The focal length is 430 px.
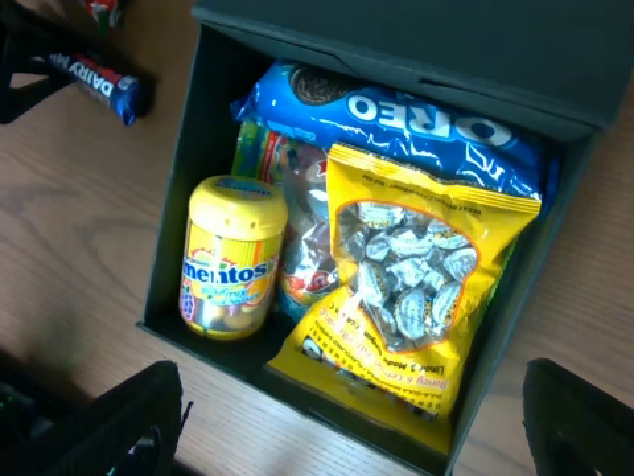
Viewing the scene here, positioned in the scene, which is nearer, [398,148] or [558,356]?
[398,148]

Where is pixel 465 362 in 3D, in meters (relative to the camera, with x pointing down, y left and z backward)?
(0.069, -0.082, -0.231)

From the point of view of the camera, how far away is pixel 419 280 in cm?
22.5

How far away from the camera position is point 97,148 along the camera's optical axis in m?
0.37

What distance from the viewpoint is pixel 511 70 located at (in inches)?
6.74

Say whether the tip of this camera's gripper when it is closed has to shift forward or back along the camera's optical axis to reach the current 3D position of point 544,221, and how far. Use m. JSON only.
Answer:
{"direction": "forward", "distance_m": 0.094}

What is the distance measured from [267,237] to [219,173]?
2.45 inches

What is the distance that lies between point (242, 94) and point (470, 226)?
0.16m

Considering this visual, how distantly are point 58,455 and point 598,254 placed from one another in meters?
0.26

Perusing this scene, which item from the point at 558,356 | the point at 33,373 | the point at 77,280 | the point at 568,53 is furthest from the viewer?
the point at 33,373

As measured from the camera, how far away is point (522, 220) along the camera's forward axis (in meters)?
0.20

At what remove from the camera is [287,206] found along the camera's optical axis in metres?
0.27

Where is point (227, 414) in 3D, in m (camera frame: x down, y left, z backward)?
(0.145, 0.072, -0.358)

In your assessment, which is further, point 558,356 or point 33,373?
point 33,373

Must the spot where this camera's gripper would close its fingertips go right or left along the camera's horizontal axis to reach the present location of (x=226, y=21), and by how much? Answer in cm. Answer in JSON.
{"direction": "left", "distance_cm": 5.1}

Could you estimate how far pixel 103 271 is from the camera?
38.7 cm

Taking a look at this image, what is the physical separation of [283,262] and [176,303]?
0.07m

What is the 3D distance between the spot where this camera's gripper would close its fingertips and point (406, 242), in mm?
139

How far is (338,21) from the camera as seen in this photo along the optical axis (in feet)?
0.65

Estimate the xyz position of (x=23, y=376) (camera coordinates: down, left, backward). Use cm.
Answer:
(14.0, 29.7, -45.4)

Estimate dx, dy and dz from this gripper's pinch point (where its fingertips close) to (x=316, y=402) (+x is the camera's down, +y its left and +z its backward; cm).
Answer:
(5.7, 0.7, -14.5)

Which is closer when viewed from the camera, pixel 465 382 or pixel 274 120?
pixel 465 382

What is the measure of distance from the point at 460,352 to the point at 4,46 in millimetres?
334

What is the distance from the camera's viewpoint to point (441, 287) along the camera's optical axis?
22.1cm

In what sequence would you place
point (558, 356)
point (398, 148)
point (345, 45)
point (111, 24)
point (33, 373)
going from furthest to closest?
1. point (33, 373)
2. point (111, 24)
3. point (558, 356)
4. point (398, 148)
5. point (345, 45)

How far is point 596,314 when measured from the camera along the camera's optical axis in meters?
0.24

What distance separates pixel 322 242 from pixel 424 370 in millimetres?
99
